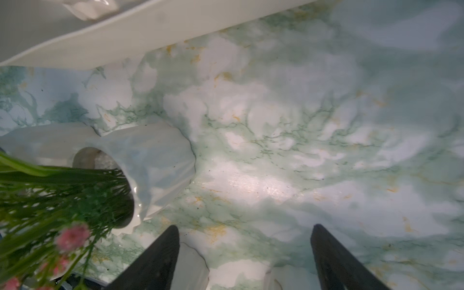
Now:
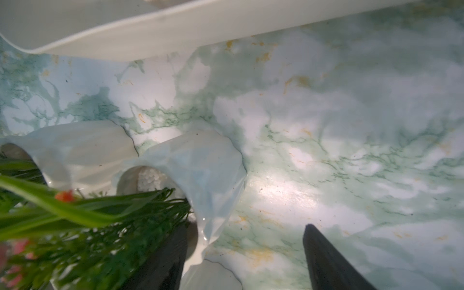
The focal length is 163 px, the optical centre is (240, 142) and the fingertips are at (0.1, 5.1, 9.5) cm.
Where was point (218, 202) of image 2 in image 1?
[156, 176]
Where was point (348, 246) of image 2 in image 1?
[282, 213]
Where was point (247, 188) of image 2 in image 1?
[198, 170]
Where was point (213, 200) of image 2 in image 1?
[149, 173]
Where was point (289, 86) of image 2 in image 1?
[218, 81]
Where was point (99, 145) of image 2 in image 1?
[67, 142]
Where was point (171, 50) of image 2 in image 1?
[123, 56]
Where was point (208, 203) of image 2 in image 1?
[144, 176]
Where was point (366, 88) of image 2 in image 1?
[273, 78]
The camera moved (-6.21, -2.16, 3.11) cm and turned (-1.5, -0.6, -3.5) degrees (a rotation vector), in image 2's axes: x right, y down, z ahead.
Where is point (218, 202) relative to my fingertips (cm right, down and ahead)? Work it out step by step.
Match in image 1: (156, 176)
Lens distortion: small
With the camera's turn undone = (156, 176) rotated by (1.5, 0.6, 3.5) degrees = (157, 166)
Parallax in x = 157 - 218 = -61 px
Pixels from centre = 157 - 240 = -83 px
Depth = (focal length × move right - pixels from centre × move ahead) / parallax = (163 × (-6.21) - (-83) × 3.11) / (-61) = (-1012.23 - (-258.13)) / (-61) = -754.1 / (-61) = 12.4 cm
Right of the camera ≈ -1.7 cm
Down from the camera ≈ 4.3 cm
Offset = (right, down, depth) - fingertips = (-1.7, 4.3, 12.4) - (0.1, 5.1, 9.5) = (-1.8, -0.8, 2.9) cm
Between the fingers? no
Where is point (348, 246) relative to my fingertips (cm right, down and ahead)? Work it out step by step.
Match in image 1: (282, 213)
Lens distortion: small
With the camera's turn undone = (282, 213) rotated by (1.5, 0.6, 3.5) degrees = (279, 211)
Parallax in x = 279 - 348 = -69 px
Pixels from centre = 279 - 240 = 39 px
Depth = (focal length × move right - pixels from centre × move ahead) / parallax = (163 × (-6.21) - 39 × 3.11) / (-69) = (-1012.23 - 121.29) / (-69) = -1133.52 / (-69) = 16.4 cm
Right of the camera ≈ 10.9 cm
Down from the camera ≈ 9.9 cm
Offset = (right, down, depth) - fingertips = (10.9, 9.9, 16.4) - (0.1, 5.1, 9.5) = (10.8, 4.8, 6.9) cm
Between the fingers? no
